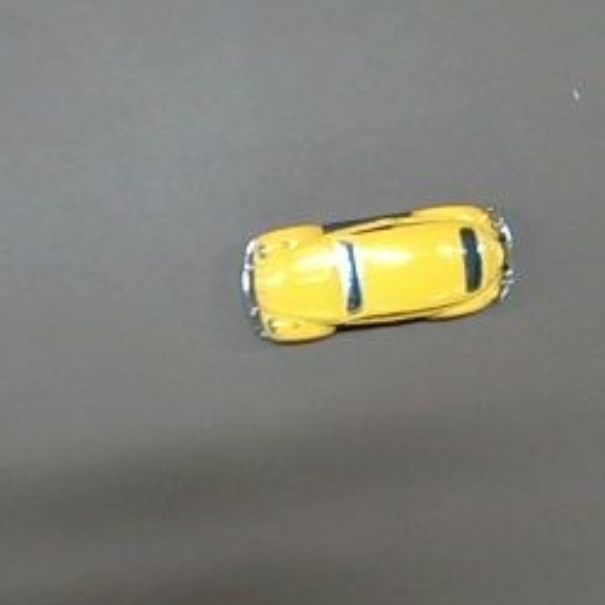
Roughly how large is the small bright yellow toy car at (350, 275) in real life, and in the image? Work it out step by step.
Actual size ≈ 11.3 cm
Edge pixels: (243, 291), (509, 253)
Size in the image = √((509 - 243)² + (291 - 253)²) = 269 px
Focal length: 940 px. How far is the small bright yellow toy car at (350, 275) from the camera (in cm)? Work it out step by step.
Depth = focal length × actual size / size in the image = 940 × 11.3 / 269 = 39.5 cm
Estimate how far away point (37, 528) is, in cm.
42.0
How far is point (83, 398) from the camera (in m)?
0.415
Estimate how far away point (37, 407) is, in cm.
41.5
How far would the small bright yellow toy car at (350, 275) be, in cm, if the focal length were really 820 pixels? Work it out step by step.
Depth = focal length × actual size / size in the image = 820 × 11.3 / 269 = 34.4 cm
